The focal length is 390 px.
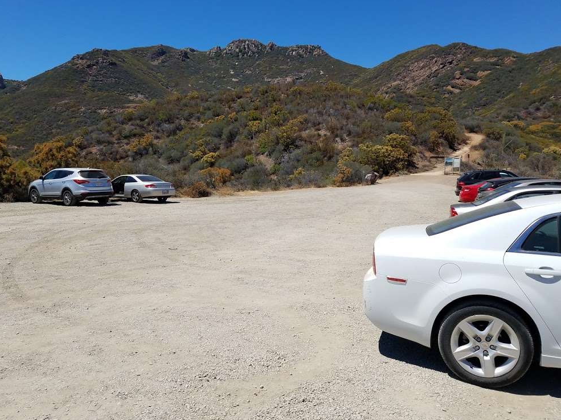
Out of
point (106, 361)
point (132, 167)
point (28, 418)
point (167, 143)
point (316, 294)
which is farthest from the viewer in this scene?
point (167, 143)

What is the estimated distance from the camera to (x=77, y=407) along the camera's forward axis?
3163 millimetres

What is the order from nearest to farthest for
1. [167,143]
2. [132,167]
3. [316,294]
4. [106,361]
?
[106,361] < [316,294] < [132,167] < [167,143]

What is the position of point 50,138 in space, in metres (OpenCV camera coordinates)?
(-27.98, -8.79, 47.81)

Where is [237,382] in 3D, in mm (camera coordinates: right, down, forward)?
(-381, 1535, 3517)

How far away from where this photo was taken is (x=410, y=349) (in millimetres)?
4123

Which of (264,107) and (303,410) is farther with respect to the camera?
(264,107)

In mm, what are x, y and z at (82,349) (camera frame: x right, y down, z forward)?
(-2080, 1465, 4148)

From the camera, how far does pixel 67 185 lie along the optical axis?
619 inches

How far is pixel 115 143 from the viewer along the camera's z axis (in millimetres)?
39460

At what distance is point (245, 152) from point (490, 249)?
30004mm

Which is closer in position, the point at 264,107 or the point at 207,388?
the point at 207,388

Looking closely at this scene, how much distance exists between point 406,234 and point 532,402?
5.64ft

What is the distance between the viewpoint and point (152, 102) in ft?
163

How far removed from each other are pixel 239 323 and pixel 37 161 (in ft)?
72.5

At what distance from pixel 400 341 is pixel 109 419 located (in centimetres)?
292

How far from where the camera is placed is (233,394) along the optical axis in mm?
3330

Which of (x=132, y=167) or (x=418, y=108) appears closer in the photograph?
(x=132, y=167)

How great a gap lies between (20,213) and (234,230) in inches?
334

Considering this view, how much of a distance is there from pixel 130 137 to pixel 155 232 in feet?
110

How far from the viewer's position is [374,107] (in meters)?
40.0

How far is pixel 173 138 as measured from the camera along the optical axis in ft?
130

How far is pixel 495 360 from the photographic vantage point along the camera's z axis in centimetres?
337
